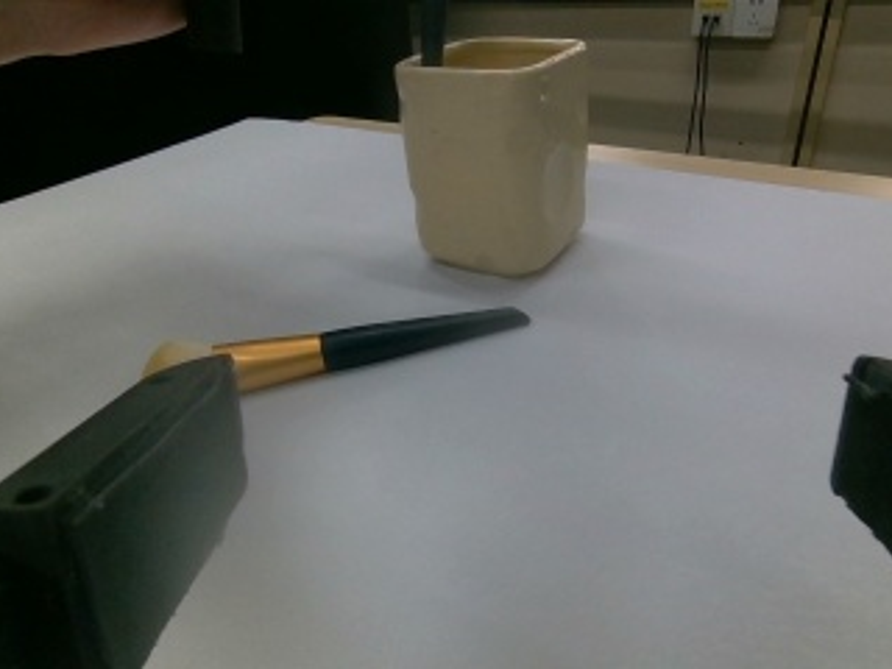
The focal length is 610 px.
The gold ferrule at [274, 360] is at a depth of 26 centimetres.
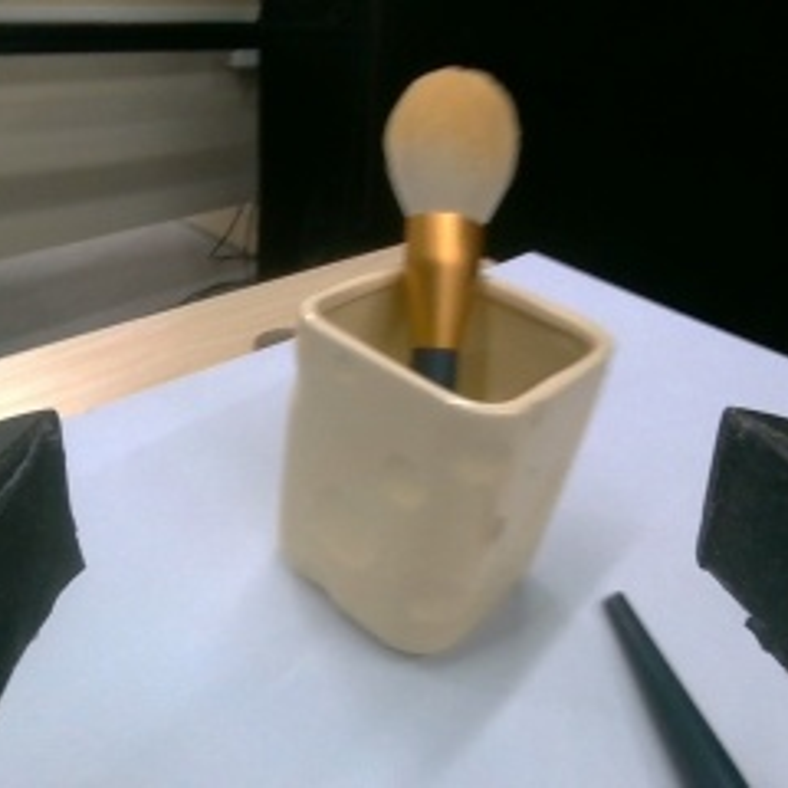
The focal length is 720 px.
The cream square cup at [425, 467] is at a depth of 20 centimetres.
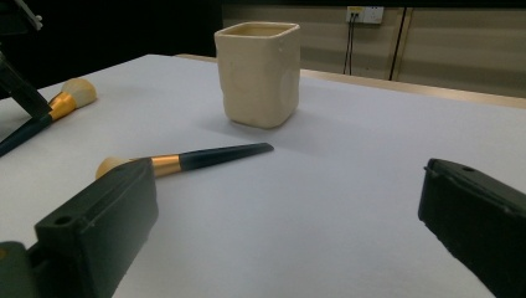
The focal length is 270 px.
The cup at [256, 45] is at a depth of 27 centimetres.
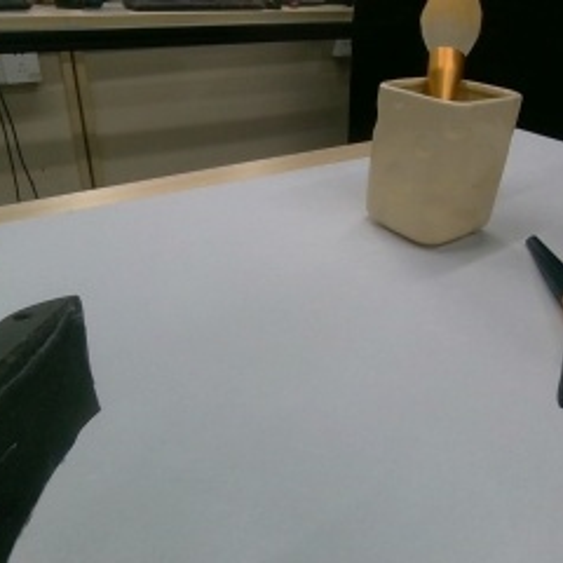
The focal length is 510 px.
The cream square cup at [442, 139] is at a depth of 34 centimetres.
